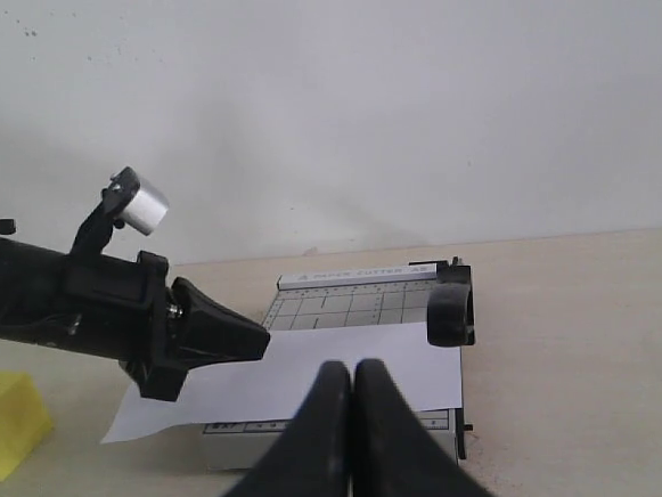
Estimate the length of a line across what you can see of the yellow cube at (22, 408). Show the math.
Real size: about 7.0 cm
Edge pixels: (22, 373), (22, 461)
Size in the image = 461 - 373 = 88 px
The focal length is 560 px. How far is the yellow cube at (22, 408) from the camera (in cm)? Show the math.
Distance = focal length * real size / size in the image = 560 * 7.0 / 88 = 44.5 cm
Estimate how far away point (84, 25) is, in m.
0.653
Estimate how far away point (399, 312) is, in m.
0.495
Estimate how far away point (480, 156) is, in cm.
63.4
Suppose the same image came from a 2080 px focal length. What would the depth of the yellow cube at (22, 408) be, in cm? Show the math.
Distance = focal length * real size / size in the image = 2080 * 7.0 / 88 = 165.5 cm
